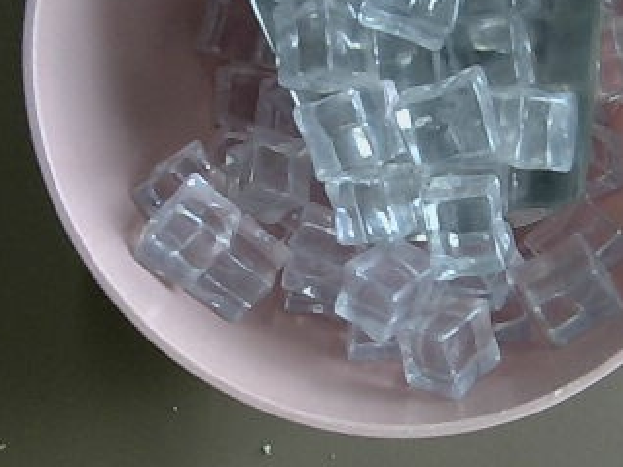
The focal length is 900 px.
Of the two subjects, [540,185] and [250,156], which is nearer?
[540,185]

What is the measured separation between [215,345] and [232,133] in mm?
82

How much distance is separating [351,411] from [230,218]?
0.070m

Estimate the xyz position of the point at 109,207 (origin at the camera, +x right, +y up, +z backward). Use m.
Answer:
(-0.059, 0.008, -0.267)

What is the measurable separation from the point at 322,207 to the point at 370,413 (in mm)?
67

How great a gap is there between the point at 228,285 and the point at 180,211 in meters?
0.028

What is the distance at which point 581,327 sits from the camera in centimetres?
26.4

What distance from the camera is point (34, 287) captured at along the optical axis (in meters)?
0.339

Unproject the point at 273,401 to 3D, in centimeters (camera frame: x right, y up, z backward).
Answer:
(-1.0, -4.6, -24.5)

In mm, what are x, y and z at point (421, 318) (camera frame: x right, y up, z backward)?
(32, -25, -260)

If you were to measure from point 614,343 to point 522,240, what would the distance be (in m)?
0.044

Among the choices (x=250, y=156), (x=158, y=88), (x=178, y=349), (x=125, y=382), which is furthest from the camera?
(x=125, y=382)

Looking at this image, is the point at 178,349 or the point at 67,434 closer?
the point at 178,349

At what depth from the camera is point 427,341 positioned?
0.258m

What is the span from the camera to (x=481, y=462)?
0.340m

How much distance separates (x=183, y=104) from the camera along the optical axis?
0.314m

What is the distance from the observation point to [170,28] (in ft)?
1.000

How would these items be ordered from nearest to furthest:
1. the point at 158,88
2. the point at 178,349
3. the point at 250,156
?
the point at 178,349
the point at 250,156
the point at 158,88

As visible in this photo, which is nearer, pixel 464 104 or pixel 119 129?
pixel 464 104

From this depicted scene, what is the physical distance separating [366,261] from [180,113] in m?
0.094

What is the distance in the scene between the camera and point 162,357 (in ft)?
1.114

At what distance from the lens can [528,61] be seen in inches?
9.81

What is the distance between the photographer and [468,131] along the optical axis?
0.247 m
